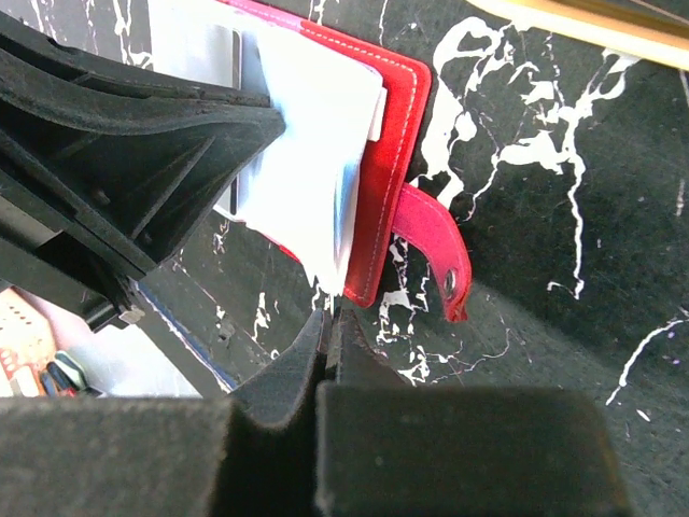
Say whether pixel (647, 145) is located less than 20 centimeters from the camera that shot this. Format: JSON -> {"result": true}
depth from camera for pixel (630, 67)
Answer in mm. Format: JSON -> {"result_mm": 113}
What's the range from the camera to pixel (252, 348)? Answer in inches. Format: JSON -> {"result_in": 11.9}
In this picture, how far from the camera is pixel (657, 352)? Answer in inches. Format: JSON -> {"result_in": 5.3}
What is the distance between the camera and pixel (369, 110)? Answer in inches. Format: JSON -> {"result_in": 6.4}
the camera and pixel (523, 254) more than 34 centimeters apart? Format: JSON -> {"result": false}
